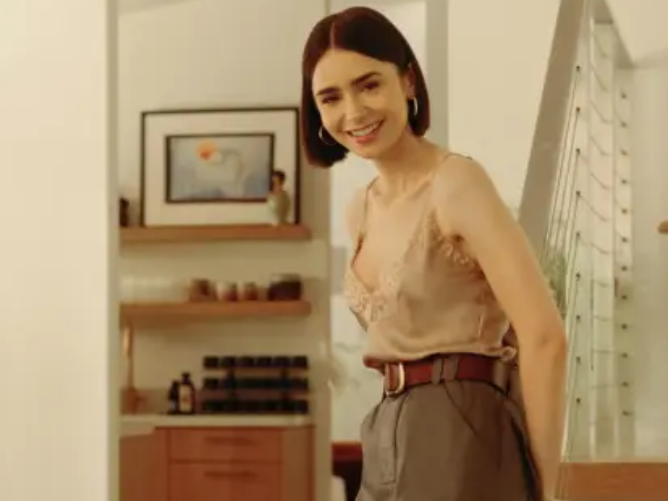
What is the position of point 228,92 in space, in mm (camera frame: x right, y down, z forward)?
(-518, -776, 9393)

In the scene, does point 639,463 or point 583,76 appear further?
point 583,76

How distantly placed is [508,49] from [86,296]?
164 centimetres

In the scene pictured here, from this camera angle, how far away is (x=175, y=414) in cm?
914

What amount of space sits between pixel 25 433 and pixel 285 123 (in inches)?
128

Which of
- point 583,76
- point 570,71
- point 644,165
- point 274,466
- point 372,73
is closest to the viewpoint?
point 372,73

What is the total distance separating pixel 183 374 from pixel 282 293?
0.65m

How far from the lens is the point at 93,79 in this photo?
6486 millimetres

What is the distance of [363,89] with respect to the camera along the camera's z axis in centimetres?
266

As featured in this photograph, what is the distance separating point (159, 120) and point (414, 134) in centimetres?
671

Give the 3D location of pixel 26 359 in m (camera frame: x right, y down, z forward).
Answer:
(-1.06, 0.38, 6.50)

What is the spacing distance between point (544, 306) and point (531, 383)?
0.11 meters

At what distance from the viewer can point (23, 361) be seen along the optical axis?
6506mm

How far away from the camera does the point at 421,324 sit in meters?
2.66

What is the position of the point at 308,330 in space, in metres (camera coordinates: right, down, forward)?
(-0.13, 0.39, 9.34)

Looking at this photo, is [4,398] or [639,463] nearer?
[639,463]

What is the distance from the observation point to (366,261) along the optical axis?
2.74m

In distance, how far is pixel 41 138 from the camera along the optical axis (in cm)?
653

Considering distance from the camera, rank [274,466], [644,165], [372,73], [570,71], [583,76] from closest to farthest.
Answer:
1. [372,73]
2. [570,71]
3. [583,76]
4. [644,165]
5. [274,466]

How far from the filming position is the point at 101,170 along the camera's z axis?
6.47 m

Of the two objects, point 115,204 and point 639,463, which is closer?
point 639,463

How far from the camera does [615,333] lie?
6.06 metres

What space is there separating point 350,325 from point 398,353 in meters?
8.18
